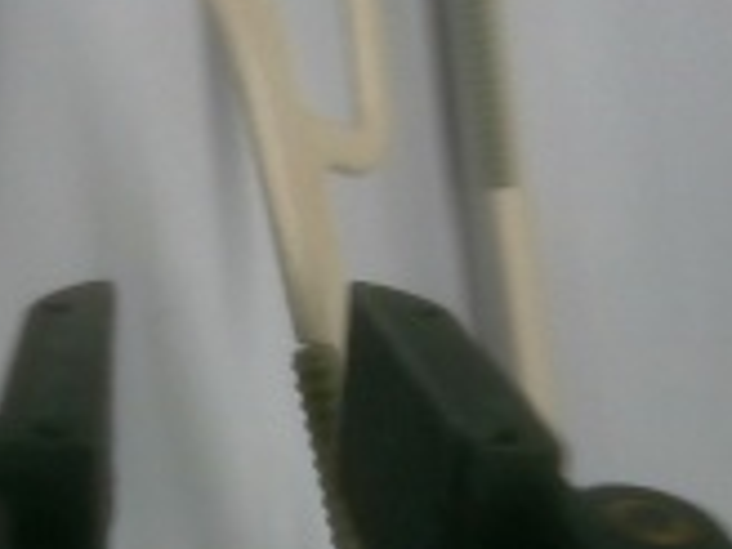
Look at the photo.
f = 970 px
depth reading for the surface at (256,118) ... 7 inches
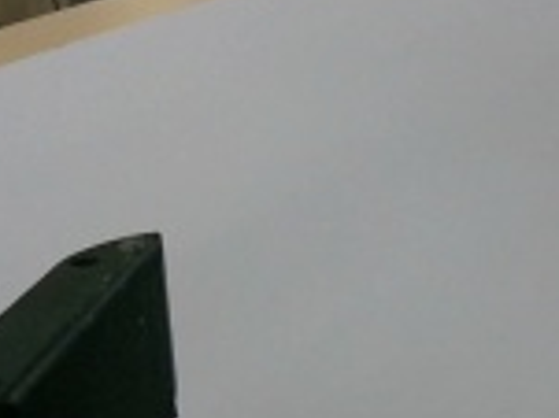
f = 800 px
depth reading for the surface at (331,408) ... 11 inches
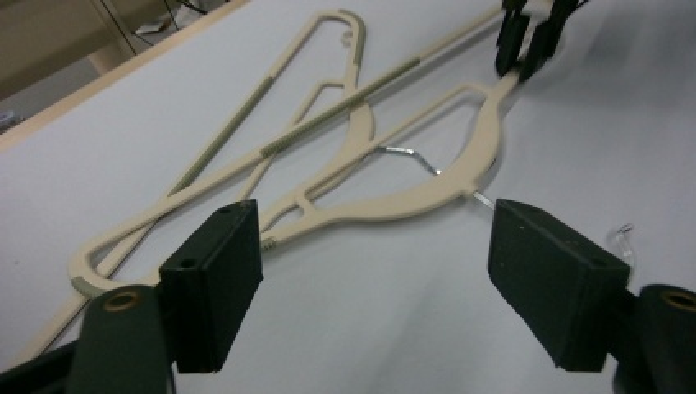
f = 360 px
depth reading for the surface at (296,202) ... 9 inches
